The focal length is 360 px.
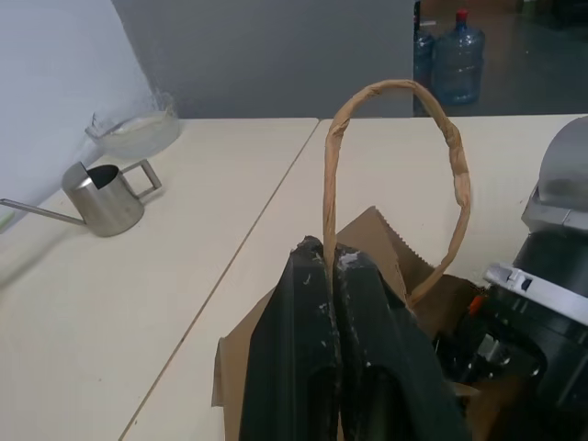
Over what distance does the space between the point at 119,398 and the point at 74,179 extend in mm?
290

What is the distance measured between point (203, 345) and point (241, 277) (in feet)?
0.27

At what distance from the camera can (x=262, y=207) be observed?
46.5cm

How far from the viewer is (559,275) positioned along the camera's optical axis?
0.503ft

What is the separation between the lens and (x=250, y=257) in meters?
0.40

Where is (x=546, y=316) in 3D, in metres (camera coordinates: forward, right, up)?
(0.148, 0.104, -0.039)

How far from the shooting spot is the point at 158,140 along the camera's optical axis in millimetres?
666

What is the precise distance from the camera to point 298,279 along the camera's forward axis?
0.240ft

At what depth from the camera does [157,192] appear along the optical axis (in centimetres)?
55.4

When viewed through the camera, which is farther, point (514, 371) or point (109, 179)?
point (109, 179)

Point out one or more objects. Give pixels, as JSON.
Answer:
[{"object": "tan loop handle", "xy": [461, 175]}]

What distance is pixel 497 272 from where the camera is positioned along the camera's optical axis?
171 mm

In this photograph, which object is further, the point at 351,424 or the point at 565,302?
the point at 565,302

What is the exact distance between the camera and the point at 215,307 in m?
0.36

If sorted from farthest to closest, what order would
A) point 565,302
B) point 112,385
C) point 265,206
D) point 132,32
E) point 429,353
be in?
point 132,32
point 265,206
point 112,385
point 565,302
point 429,353

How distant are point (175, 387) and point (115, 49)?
2.360 feet

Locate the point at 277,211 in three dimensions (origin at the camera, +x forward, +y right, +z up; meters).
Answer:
(0.448, -0.021, 0.013)

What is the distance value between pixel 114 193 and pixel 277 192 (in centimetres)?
21.2
